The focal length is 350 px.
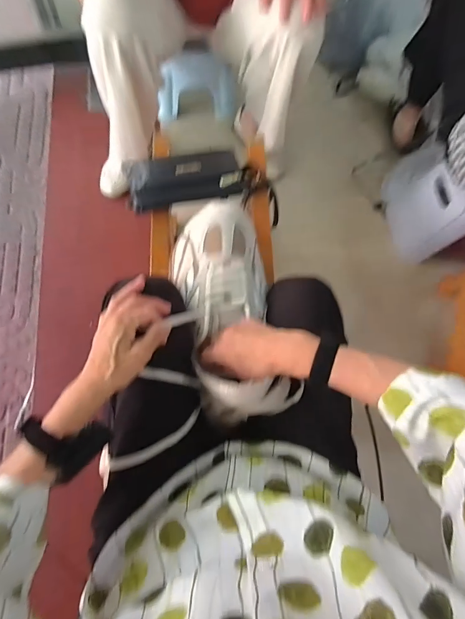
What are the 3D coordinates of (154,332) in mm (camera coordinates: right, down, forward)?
(-90, 26, 407)

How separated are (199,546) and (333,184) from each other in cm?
105.1

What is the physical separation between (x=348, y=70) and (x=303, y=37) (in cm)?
68.5

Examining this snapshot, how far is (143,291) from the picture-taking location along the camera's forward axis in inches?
17.93

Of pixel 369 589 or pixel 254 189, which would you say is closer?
pixel 369 589

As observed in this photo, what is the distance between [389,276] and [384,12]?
854 mm

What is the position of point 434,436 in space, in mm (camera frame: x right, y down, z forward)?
(193, 121, 334)

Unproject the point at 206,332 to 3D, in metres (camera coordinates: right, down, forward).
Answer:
(-0.037, 0.032, 0.495)

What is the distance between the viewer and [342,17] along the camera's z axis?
1129 mm

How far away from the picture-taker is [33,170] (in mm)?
1051

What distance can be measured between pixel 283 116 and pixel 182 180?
0.347m

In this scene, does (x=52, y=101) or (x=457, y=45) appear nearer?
(x=457, y=45)

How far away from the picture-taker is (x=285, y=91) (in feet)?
2.437

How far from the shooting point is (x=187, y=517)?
1.220ft

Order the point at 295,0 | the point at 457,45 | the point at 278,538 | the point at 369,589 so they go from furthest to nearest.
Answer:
the point at 457,45 → the point at 295,0 → the point at 278,538 → the point at 369,589

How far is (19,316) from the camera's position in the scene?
3.003 feet

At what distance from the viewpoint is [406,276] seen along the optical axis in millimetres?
1037

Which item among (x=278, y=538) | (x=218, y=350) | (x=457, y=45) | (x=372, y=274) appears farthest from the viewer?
(x=372, y=274)

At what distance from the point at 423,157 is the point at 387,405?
0.974m

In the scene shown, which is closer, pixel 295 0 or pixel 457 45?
pixel 295 0

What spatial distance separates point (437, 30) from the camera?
810mm

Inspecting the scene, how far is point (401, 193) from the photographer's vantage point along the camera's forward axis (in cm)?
102.9

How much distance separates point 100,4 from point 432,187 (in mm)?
835
